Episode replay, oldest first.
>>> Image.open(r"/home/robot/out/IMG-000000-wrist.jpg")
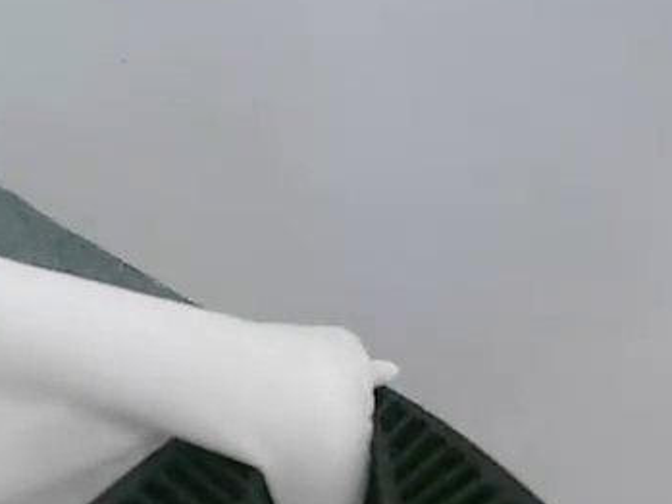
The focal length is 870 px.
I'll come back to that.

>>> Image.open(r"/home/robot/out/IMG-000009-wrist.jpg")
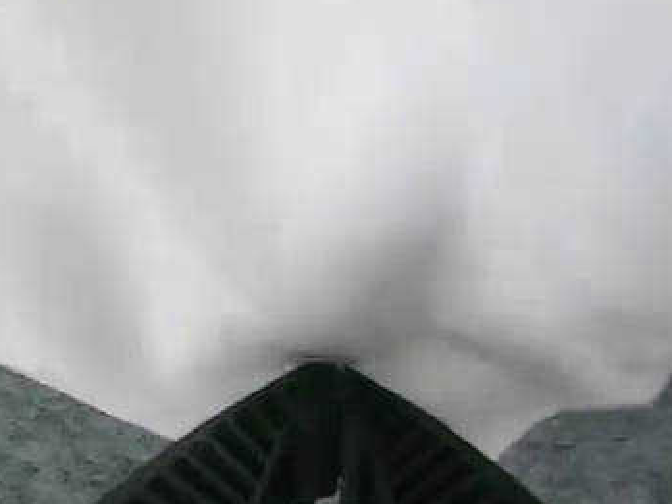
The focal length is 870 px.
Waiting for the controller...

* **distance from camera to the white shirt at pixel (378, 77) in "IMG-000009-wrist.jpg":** 108 mm.
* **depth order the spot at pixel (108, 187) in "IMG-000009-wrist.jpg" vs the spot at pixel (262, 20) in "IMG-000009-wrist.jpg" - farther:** The spot at pixel (108, 187) in "IMG-000009-wrist.jpg".
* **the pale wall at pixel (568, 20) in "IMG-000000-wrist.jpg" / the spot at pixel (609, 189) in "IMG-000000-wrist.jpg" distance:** 108 mm.
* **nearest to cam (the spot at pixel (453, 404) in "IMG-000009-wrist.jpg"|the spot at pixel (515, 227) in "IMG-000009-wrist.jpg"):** The spot at pixel (515, 227) in "IMG-000009-wrist.jpg".
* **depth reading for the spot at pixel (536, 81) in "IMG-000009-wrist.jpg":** 104 mm.
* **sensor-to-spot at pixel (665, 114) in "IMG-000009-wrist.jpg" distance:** 103 mm.
